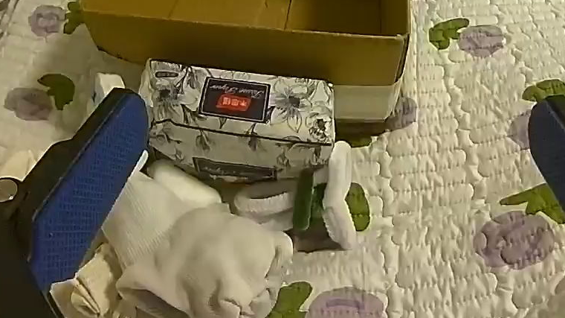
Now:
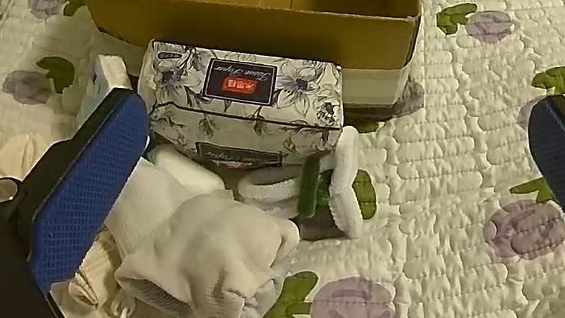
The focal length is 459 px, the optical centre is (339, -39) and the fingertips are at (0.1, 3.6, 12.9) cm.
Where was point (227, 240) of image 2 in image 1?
[224, 252]
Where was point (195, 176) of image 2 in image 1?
[192, 190]
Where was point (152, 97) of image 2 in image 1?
[150, 115]
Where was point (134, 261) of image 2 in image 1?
[135, 272]
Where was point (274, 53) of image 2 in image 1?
[268, 72]
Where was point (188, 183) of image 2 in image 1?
[186, 197]
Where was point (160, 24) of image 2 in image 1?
[158, 44]
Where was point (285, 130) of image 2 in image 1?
[279, 146]
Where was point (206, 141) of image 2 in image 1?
[203, 156]
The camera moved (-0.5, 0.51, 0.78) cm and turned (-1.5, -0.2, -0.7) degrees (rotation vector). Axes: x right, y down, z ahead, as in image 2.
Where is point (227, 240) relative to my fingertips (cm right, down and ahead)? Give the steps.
Match in image 1: (224, 252)
Lens distortion: too large to triangulate
Depth ≈ 17.7 cm
Right of the camera ≈ -5.1 cm
Down from the camera ≈ 12.7 cm
Offset = (right, down, depth) - fingertips = (-5.1, 12.7, 17.7) - (0.1, 3.6, 12.9) = (-5.2, 9.1, 4.8) cm
Would closing now pinch that exact spot? no
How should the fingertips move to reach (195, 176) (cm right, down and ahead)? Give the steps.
Match in image 1: (192, 190)
Lens distortion: too large to triangulate
Depth ≈ 23.8 cm
Right of the camera ≈ -8.4 cm
Down from the camera ≈ 12.6 cm
Offset = (right, down, depth) - fingertips = (-8.4, 12.6, 23.8) - (0.1, 3.6, 12.9) = (-8.5, 9.0, 10.9) cm
Would closing now pinch that exact spot? no
